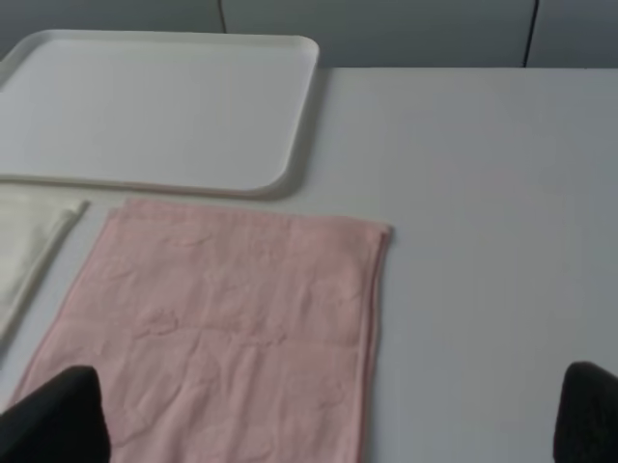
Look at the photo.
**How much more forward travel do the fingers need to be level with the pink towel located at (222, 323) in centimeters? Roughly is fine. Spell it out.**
twenty-eight centimetres

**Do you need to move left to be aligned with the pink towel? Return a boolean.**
true

